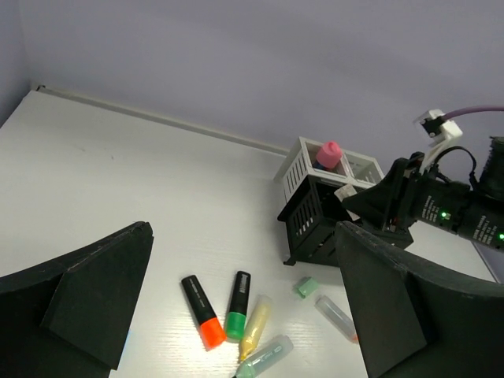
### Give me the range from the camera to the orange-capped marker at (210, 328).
16.4 inches

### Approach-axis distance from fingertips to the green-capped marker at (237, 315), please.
2.4 inches

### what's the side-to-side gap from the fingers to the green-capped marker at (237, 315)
0.7 inches to the left

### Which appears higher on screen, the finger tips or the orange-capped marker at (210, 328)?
The finger tips

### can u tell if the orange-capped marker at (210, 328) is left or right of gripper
Left

